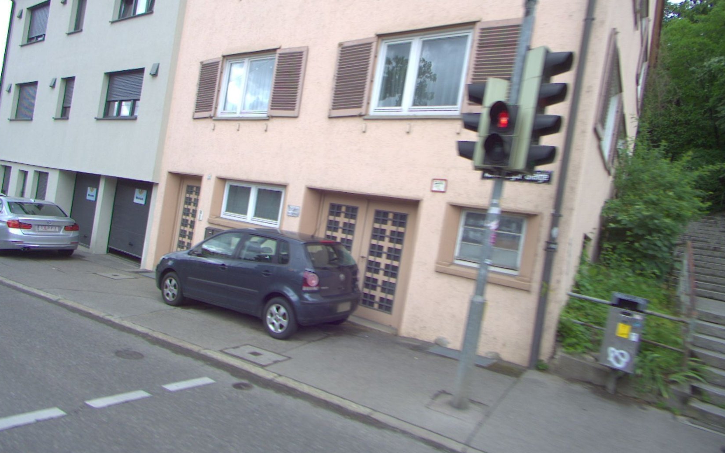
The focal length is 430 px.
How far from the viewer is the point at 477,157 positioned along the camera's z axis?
438cm

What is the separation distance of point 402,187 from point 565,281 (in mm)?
2796

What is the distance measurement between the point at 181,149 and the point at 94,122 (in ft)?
14.5

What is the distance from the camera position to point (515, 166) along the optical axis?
4.28 metres

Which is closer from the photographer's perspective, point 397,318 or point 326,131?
point 397,318

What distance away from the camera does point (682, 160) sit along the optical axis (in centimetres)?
976

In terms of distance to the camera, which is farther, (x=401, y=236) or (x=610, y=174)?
(x=610, y=174)

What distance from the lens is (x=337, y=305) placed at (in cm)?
635

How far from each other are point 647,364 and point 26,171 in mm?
19896

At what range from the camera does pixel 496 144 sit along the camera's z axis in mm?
4198

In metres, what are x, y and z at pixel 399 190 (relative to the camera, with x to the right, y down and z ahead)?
(0.61, -0.58, 7.24)

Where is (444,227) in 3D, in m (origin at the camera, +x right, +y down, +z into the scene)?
(1.26, 0.02, 6.75)

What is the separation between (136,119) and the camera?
11584 millimetres

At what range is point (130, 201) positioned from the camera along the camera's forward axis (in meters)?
12.4

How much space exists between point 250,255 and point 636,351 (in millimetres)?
5169

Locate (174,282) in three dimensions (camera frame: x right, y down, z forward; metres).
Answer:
(-3.25, 0.94, 7.27)

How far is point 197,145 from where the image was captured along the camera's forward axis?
10.3m

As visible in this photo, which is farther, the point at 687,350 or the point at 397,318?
the point at 397,318

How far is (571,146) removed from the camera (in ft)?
19.1

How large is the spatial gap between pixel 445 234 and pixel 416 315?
132 centimetres

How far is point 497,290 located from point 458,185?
162cm

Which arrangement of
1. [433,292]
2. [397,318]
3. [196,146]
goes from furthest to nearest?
[196,146], [397,318], [433,292]

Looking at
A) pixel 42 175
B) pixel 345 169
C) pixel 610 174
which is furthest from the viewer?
pixel 42 175
